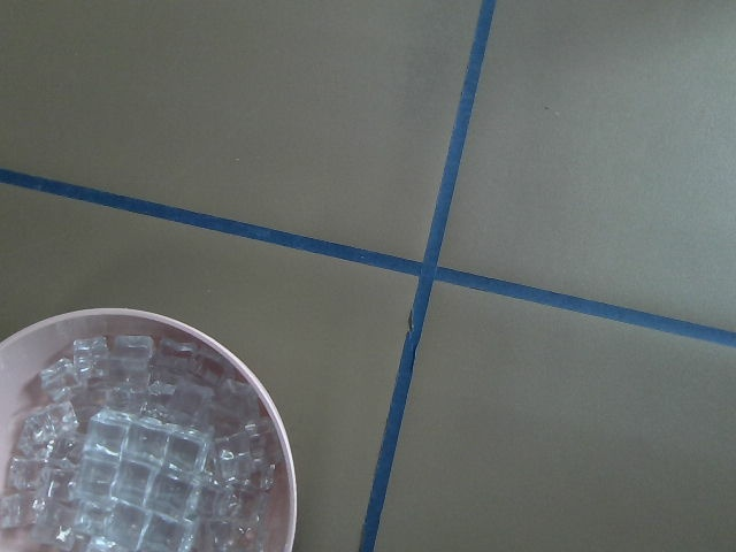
In camera coordinates, point column 392, row 114 has a depth of 38.7 cm.
From the look of it, point column 211, row 365 is 32.7 cm from the camera.
The camera sees point column 352, row 182 at a depth of 38.4 cm.
